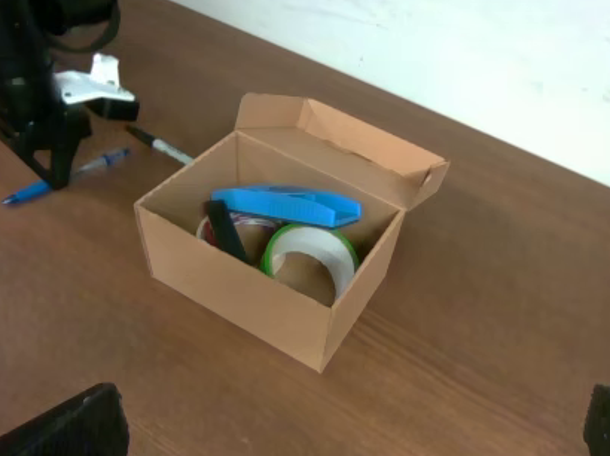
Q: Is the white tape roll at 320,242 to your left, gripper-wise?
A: yes
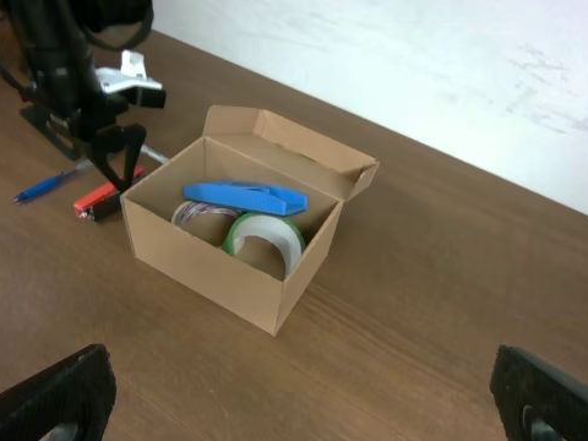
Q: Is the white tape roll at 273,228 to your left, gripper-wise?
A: yes
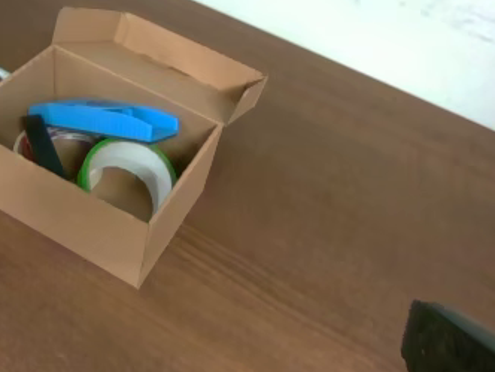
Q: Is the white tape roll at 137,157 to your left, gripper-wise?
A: yes
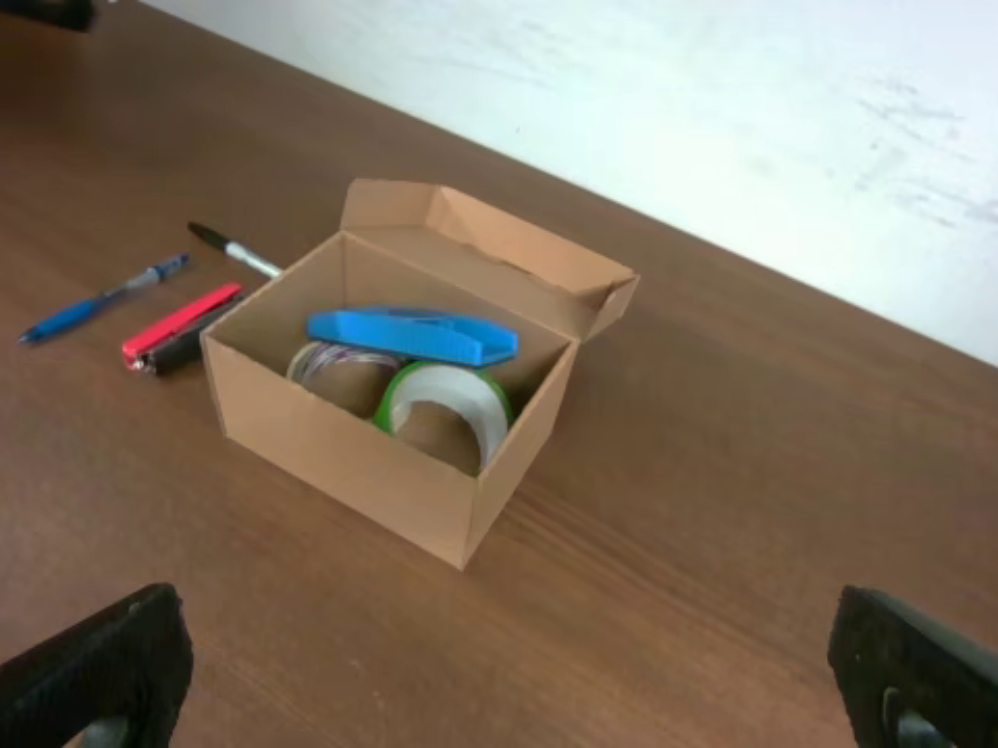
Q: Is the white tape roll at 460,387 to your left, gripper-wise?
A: yes
